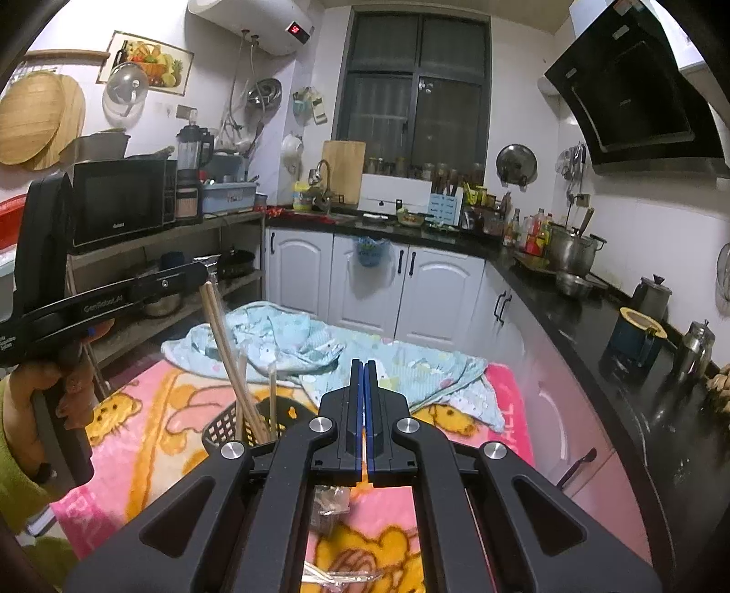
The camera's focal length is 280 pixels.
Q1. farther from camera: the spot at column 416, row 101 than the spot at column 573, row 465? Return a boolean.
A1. True

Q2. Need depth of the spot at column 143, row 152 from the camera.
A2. 0.89 m.

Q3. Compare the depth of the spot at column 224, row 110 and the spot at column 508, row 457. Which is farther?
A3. The spot at column 224, row 110.

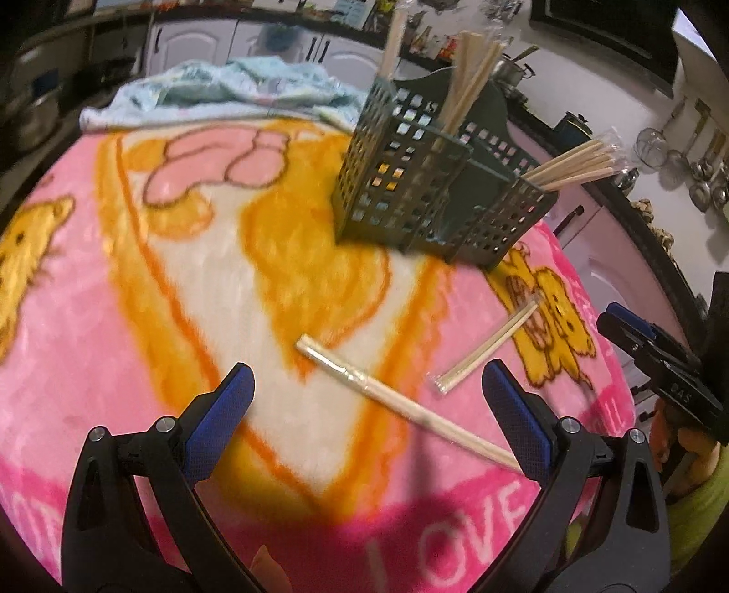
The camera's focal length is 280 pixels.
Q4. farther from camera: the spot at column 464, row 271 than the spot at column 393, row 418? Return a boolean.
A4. True

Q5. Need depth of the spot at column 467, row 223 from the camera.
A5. 0.22 m.

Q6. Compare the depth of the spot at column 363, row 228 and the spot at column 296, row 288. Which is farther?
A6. The spot at column 363, row 228.

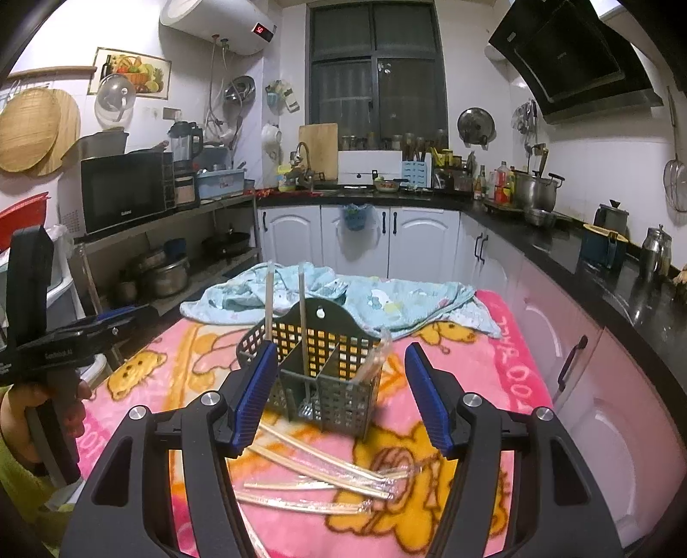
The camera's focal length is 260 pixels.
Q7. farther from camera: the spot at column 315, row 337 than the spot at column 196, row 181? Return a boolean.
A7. False

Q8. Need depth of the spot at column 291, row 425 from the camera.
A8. 0.32 m.

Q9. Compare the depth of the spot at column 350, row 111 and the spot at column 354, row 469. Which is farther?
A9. The spot at column 350, row 111.

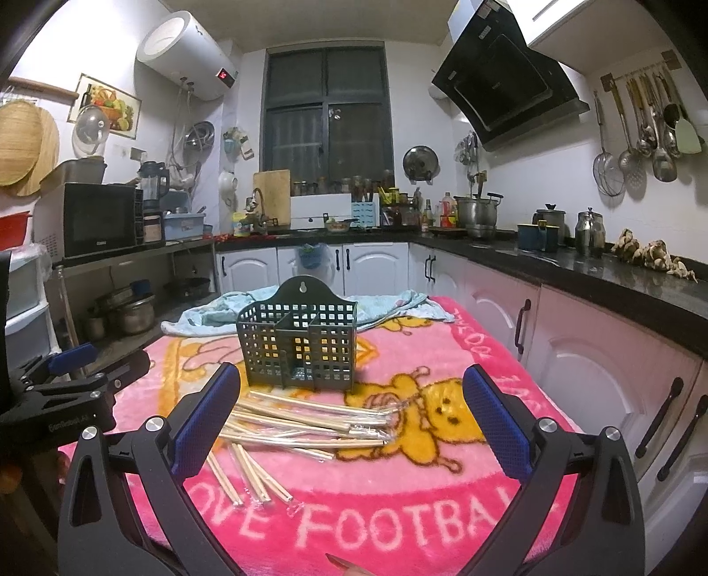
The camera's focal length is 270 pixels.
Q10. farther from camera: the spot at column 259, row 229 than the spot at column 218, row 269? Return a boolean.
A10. True

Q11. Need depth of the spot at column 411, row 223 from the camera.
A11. 2.00 m.

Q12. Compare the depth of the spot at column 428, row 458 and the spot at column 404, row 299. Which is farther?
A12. The spot at column 404, row 299.

